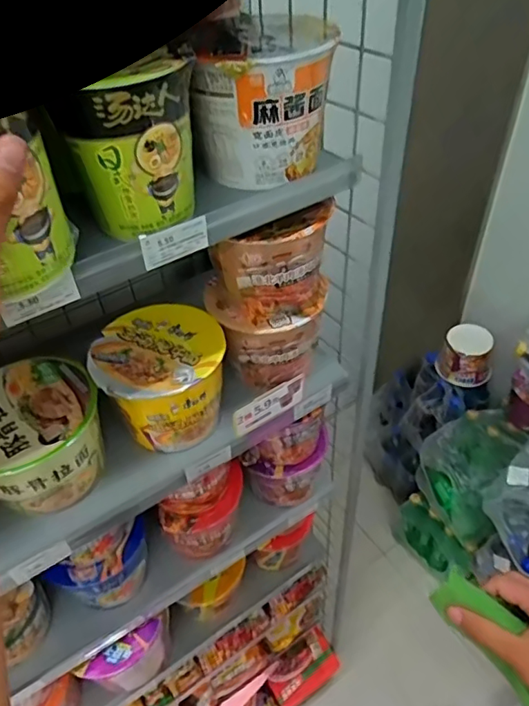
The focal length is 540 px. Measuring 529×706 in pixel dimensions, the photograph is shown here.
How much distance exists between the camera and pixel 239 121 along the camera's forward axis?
40.9 centimetres

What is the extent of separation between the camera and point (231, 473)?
0.696 metres

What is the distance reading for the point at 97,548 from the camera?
624mm

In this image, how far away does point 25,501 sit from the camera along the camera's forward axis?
49.2cm

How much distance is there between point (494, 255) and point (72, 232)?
1.288 m

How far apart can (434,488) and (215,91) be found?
130.1 cm

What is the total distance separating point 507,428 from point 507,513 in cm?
24.0

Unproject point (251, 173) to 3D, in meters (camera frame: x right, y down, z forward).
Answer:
(-0.011, -0.148, 0.442)

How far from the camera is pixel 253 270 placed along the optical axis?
0.503 meters

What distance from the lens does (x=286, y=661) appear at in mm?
1283

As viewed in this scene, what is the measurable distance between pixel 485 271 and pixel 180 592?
44.72 inches

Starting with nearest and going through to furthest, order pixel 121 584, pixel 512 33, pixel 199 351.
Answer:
pixel 199 351, pixel 121 584, pixel 512 33

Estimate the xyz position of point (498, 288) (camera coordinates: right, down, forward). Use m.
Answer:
(0.632, -0.175, 1.452)

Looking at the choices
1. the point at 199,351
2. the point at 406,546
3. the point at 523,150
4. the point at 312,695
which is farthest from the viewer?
the point at 406,546

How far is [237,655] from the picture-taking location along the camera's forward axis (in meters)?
1.052

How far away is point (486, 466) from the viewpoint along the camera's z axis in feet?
4.486

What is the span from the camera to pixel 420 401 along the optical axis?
61.28 inches

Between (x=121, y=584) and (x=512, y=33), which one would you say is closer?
(x=121, y=584)

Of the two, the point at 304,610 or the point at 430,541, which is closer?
the point at 304,610

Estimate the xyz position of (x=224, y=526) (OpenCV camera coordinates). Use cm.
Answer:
(-5.4, 23.2, 72.0)

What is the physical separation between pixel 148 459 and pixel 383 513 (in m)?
1.260

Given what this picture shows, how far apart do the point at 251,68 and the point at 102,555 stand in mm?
541

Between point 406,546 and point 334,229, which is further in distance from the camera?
point 406,546
